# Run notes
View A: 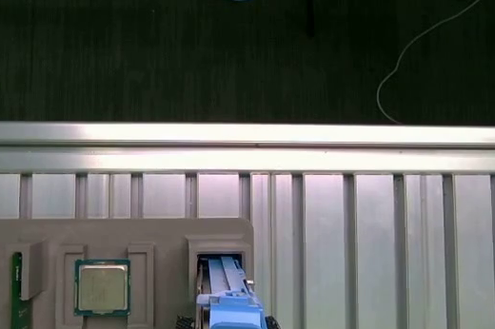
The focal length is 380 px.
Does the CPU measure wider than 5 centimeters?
No
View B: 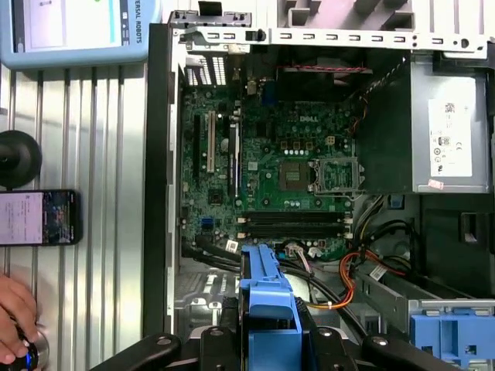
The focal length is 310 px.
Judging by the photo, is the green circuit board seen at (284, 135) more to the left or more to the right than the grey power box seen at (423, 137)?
Left
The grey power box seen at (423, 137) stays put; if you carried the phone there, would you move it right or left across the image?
Right
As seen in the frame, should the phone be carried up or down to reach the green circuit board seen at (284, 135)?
Up
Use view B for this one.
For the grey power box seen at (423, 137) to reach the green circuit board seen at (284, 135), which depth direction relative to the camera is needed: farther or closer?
Farther
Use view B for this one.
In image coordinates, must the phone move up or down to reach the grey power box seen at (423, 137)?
Up
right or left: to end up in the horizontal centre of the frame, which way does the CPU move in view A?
Right
